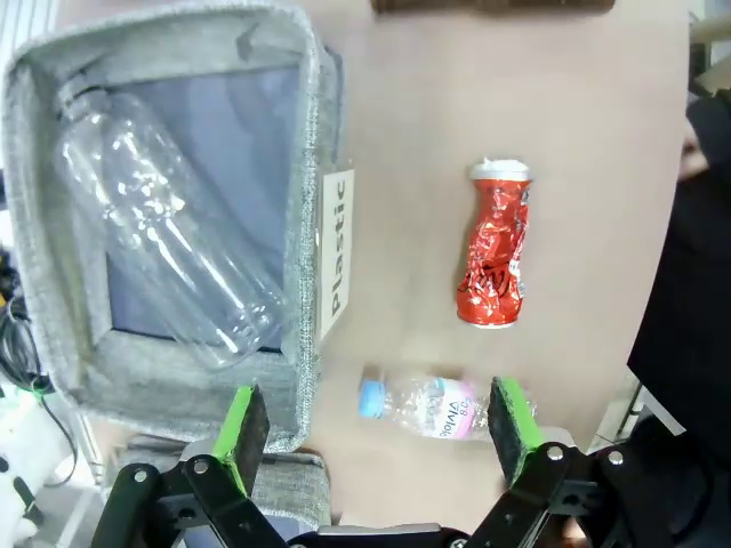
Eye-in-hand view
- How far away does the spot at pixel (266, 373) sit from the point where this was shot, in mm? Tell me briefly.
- 318 mm, roughly.
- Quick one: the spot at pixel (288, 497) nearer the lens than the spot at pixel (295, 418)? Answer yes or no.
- no
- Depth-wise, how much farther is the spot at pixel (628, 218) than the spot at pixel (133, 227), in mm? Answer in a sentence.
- Depth difference is 50 mm.
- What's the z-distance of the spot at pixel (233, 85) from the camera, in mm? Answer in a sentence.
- It's roughly 251 mm from the lens.
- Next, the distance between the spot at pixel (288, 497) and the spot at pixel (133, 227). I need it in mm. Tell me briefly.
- Around 253 mm.
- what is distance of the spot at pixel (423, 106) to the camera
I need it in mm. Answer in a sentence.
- It's 278 mm away.
